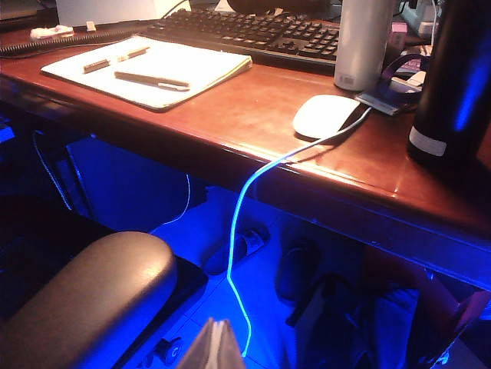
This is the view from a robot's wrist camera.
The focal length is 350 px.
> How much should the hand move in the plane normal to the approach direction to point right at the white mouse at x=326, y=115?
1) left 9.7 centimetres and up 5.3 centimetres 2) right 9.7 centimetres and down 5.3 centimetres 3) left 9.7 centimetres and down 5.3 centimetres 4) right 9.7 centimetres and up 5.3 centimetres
2) right 9.7 centimetres and down 5.3 centimetres
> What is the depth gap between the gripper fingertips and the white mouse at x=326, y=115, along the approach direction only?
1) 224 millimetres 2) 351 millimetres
2) 351 millimetres
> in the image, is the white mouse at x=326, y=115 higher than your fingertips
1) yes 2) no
1) yes
